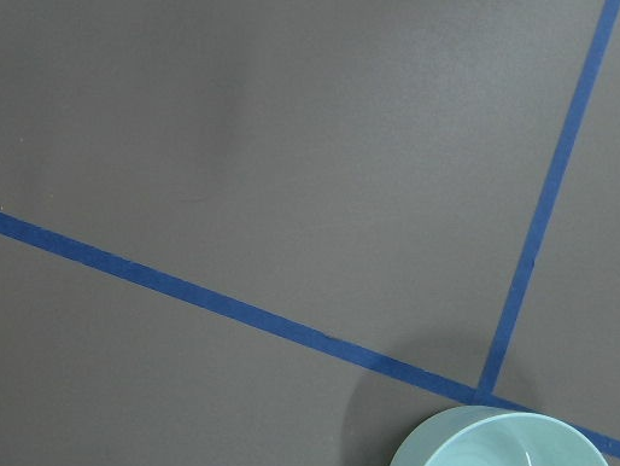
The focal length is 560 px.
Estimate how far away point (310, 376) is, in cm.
30.0
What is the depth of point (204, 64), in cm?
29.3
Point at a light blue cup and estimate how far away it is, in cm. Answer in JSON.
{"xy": [472, 453], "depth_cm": 30.8}
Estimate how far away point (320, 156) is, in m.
0.30
